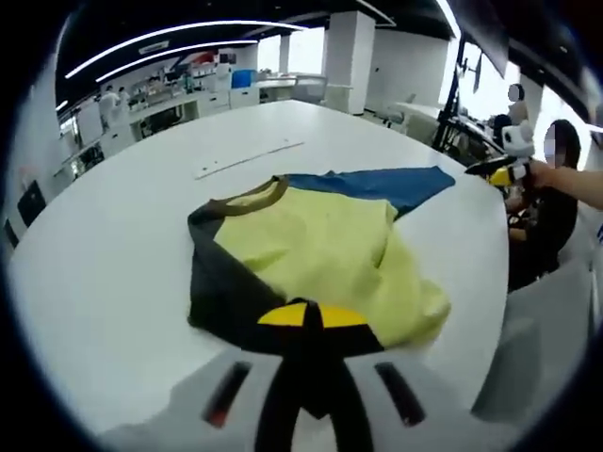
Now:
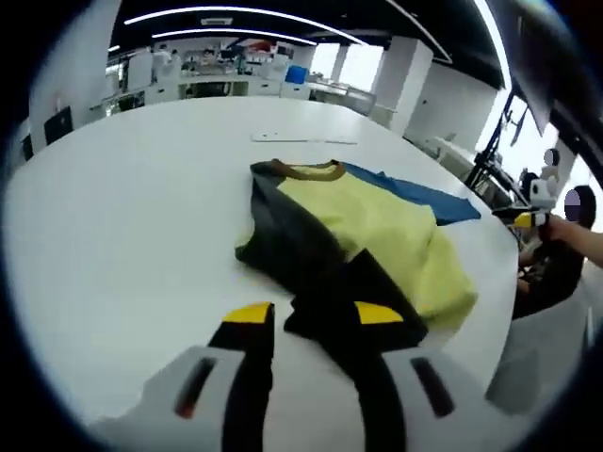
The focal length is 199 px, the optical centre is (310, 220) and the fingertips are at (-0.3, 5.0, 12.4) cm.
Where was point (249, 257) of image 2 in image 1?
[196, 322]
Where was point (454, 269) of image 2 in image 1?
[413, 285]
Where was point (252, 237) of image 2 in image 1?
[191, 304]
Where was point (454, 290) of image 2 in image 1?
[413, 316]
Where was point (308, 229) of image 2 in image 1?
[239, 284]
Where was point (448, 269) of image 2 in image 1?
[405, 287]
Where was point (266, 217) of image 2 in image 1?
[199, 281]
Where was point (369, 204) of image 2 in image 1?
[314, 221]
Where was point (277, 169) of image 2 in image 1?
[215, 211]
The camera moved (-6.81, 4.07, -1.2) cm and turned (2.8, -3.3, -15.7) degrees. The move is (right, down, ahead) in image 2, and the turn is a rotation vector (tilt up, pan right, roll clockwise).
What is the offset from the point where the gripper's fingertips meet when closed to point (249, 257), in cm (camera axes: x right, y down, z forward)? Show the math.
Same point in image 1: (196, 322)
Lens distortion: too large to triangulate
Estimated depth ≈ 16.4 cm
Right of the camera ≈ -5.3 cm
Down from the camera ≈ 3.2 cm
Offset = (right, down, depth) − fingertips = (-5.3, 3.2, 16.4) − (-0.3, 5.0, 12.4) = (-5.0, -1.8, 4.0) cm
Is that point where the fingertips would close? no
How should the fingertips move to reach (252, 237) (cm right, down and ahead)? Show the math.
Same point in image 1: (191, 304)
Lens distortion: too large to triangulate
Estimated depth ≈ 15.9 cm
Right of the camera ≈ -4.8 cm
Down from the camera ≈ 1.4 cm
Offset = (right, down, depth) − fingertips = (-4.8, 1.4, 15.9) − (-0.3, 5.0, 12.4) = (-4.5, -3.6, 3.5) cm
Is that point where the fingertips would close? no
